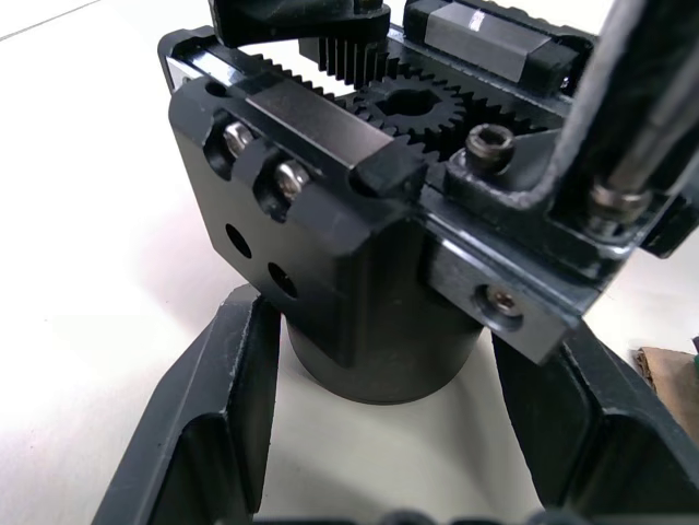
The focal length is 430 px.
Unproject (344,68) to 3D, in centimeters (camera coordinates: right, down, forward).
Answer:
(-0.1, -3.4, 7.6)

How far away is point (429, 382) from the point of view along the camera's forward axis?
0.08 metres

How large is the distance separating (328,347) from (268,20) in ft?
0.17

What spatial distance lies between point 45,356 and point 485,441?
0.329ft

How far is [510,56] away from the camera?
64mm

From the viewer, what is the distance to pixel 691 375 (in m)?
0.10

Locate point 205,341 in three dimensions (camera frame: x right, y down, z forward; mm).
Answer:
(-22, 13, 67)

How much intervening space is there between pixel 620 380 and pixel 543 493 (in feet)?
0.08

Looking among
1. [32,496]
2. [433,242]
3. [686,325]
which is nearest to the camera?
[433,242]

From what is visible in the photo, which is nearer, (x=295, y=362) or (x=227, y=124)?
(x=227, y=124)

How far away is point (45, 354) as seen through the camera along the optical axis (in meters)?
0.10

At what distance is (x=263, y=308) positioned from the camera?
74 mm

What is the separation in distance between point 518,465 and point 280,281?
63mm

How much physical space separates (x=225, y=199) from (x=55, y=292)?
0.245ft

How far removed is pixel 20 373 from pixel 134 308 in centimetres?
2.7

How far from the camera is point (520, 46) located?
0.208ft

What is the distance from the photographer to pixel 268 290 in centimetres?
6.7

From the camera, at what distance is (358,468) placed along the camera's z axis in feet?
0.28

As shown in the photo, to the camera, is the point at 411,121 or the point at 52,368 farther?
the point at 52,368

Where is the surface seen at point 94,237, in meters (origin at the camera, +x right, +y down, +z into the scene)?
(-0.071, -0.007, 0.118)

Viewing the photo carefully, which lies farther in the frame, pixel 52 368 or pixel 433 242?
pixel 52 368

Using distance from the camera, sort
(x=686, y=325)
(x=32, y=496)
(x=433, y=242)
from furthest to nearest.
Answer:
(x=686, y=325)
(x=32, y=496)
(x=433, y=242)

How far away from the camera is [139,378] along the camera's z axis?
0.09 meters
